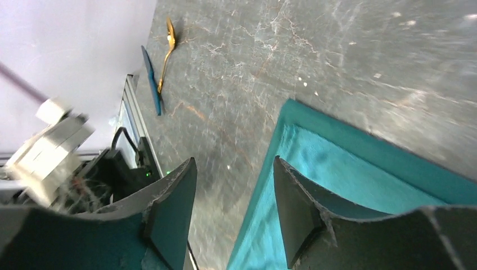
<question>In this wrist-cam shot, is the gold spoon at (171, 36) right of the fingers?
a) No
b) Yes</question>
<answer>a) No</answer>
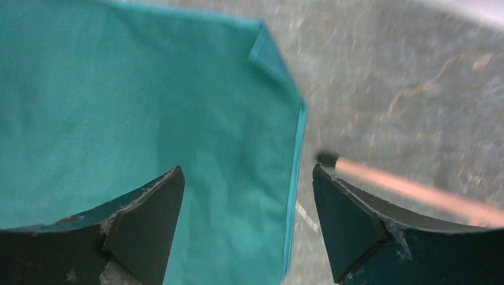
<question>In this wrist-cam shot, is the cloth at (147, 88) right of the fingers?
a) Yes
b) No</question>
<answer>b) No</answer>
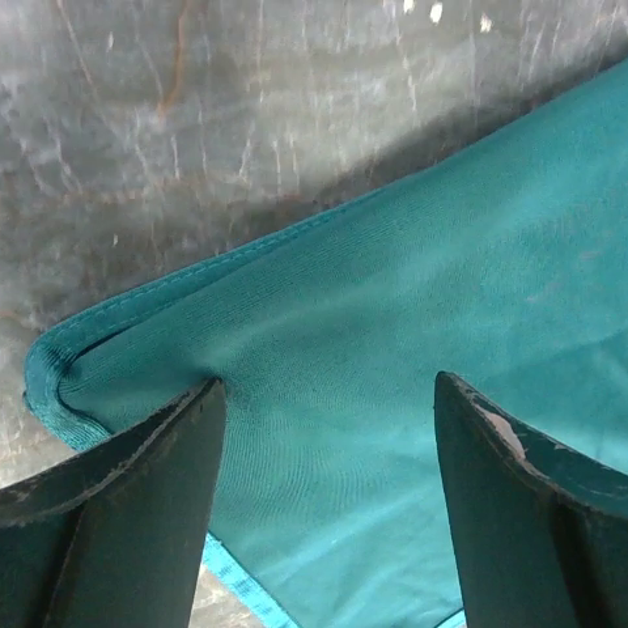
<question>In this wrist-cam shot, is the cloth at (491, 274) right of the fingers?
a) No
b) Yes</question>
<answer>b) Yes</answer>
